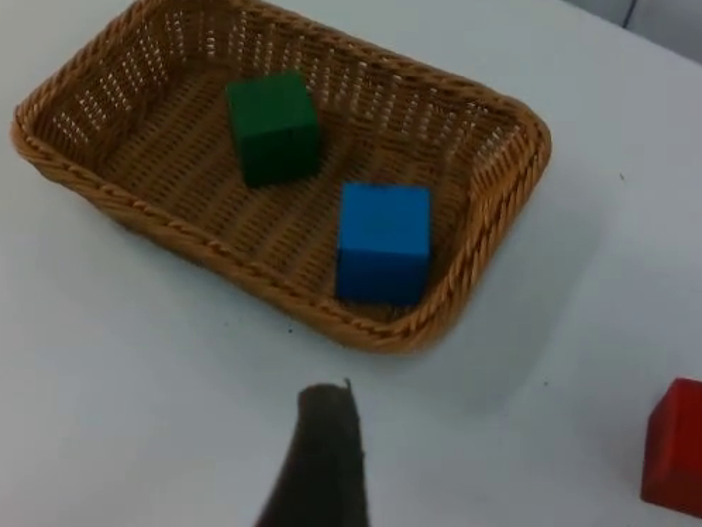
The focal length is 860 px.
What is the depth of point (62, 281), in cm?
53.7
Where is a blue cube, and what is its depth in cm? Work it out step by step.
Pixel: (384, 217)
Endpoints: (380, 303), (387, 185)
Size in pixels = √((387 − 380)² + (303 − 185)²) = 118 px
Actual size ≈ 6.9 cm
Distance = focal length × actual size ÷ size in pixels = 860 × 6.9 ÷ 118 = 50.3 cm
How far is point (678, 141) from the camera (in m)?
0.58
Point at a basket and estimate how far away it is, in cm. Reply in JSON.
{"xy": [127, 126], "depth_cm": 59.4}
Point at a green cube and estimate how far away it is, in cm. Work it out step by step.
Pixel: (275, 124)
Endpoints: (265, 78), (286, 181)
Size in pixels = √((286 − 265)² + (181 − 78)²) = 105 px
Actual size ≈ 6.7 cm
Distance = focal length × actual size ÷ size in pixels = 860 × 6.7 ÷ 105 = 54.9 cm
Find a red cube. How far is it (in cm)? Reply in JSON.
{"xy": [678, 436], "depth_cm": 40.9}
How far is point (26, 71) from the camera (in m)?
0.66
